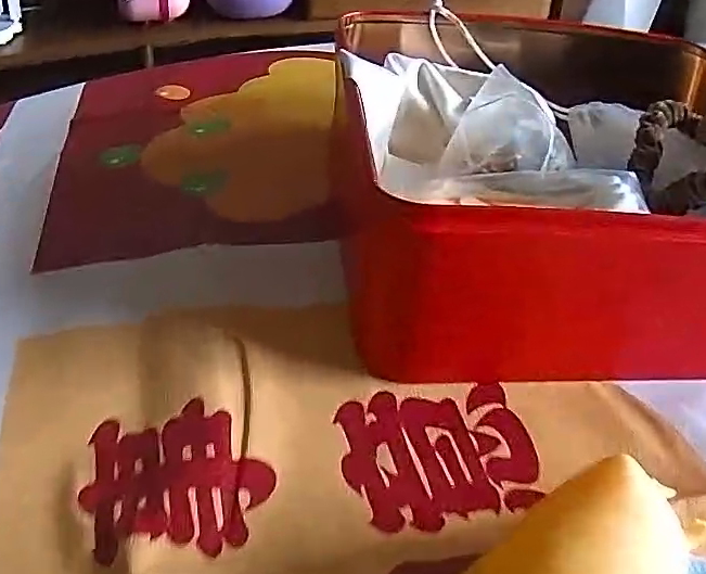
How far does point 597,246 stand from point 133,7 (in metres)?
1.444

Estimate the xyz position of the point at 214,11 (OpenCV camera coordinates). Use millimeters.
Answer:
(-274, -559, 1549)

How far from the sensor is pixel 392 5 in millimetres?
1551

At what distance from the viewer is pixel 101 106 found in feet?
1.383

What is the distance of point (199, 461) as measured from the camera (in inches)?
8.65

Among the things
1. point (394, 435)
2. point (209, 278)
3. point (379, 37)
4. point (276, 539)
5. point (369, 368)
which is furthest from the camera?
point (379, 37)

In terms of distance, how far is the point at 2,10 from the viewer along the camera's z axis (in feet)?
4.999

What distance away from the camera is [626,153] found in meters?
0.311

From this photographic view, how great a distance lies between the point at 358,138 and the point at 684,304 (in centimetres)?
11.4

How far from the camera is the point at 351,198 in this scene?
0.266m

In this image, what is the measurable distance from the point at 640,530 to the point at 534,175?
5.54 inches

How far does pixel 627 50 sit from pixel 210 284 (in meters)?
0.234

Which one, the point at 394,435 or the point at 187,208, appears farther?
the point at 187,208

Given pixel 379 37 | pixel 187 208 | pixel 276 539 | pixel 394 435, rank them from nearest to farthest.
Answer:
pixel 276 539, pixel 394 435, pixel 187 208, pixel 379 37

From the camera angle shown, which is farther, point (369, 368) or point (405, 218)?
point (369, 368)

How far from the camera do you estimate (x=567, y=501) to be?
17.1 cm

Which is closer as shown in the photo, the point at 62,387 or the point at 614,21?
the point at 62,387

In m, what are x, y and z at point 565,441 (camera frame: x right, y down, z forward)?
(0.064, 0.045, 0.235)

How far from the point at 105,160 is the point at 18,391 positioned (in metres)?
0.154

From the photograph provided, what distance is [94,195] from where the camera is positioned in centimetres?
34.3

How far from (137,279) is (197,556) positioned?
12.9 cm

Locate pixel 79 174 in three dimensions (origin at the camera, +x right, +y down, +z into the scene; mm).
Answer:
(-125, -56, 359)

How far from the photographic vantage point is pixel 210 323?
10.70 inches
